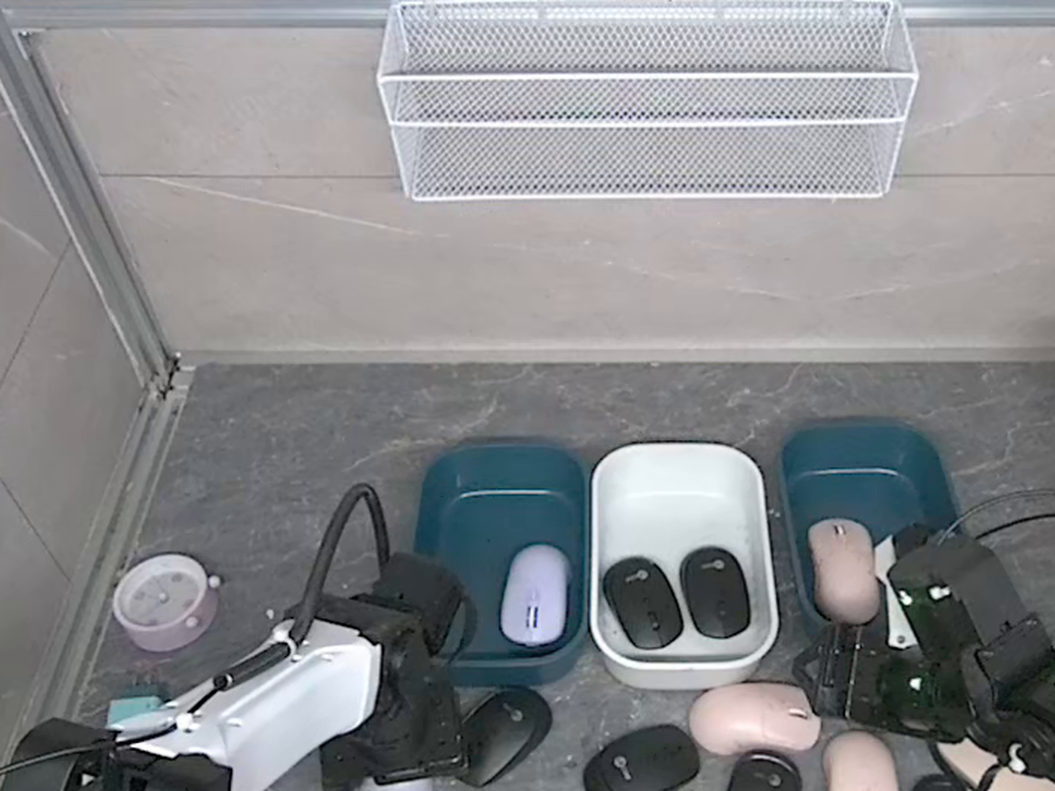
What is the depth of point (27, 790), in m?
0.468
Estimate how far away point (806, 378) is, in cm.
122.3
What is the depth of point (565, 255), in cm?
116.9
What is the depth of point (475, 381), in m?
1.221
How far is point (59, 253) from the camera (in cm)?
108.4
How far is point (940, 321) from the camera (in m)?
1.246
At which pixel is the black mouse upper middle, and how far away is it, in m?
(631, 770), 0.895 m
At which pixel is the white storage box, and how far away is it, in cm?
(685, 553), 104.7 cm
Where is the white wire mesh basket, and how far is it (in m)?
(469, 111), 0.903 m
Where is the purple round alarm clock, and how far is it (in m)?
(164, 601), 1.002 m
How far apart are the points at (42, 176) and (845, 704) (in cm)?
88.2
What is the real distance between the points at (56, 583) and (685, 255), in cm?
71.7
